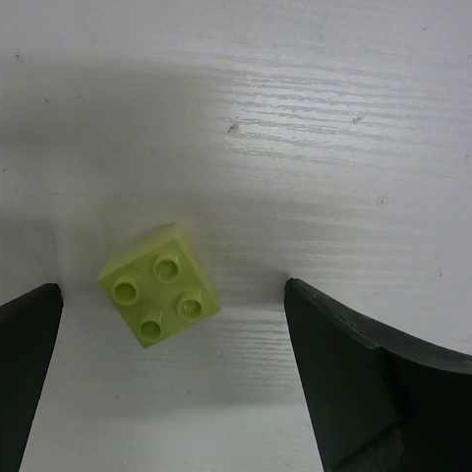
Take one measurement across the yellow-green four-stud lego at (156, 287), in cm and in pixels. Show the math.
Actual size ≈ 3.1 cm
Edges: (118, 309), (199, 264)
Size in pixels = √((199 − 118)² + (309 − 264)²) = 93 px
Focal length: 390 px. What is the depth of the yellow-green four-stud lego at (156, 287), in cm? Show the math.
Distance from the camera = focal length × actual size / size in pixels = 390 × 3.1 / 93 = 13.0 cm
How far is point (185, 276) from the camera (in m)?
0.129
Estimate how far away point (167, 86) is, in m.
0.133
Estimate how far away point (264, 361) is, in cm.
16.4
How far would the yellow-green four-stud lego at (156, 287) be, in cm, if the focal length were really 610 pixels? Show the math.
Distance from the camera = focal length × actual size / size in pixels = 610 × 3.1 / 93 = 20.3 cm
